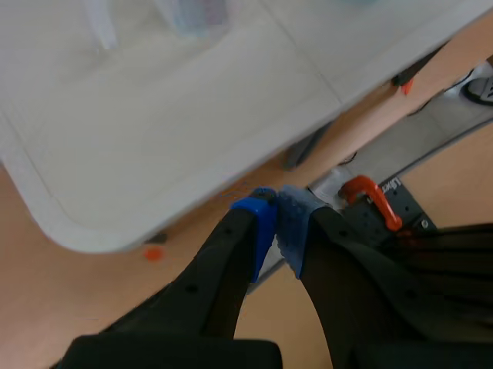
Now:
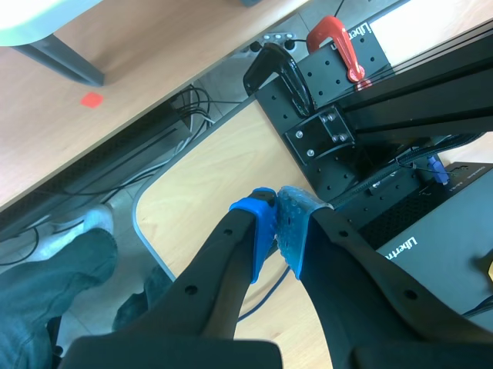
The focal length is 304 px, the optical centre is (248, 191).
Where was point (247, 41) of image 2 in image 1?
hidden
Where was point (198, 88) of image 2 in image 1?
hidden
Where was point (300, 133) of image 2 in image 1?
hidden
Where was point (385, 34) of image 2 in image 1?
[415, 185]
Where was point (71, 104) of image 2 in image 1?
[134, 259]
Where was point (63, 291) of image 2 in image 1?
out of view
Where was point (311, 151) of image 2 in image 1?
hidden
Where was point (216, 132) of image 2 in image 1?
[264, 283]
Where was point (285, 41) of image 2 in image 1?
hidden
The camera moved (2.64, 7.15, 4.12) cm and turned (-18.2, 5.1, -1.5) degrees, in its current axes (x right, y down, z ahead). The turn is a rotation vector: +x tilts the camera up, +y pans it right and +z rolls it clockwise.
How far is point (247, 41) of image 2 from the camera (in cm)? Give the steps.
Match in image 1: hidden, so can't triangulate
Depth ≈ 42.7 cm
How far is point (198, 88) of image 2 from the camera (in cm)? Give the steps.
Match in image 1: hidden, so can't triangulate
Depth ≈ 100.1 cm
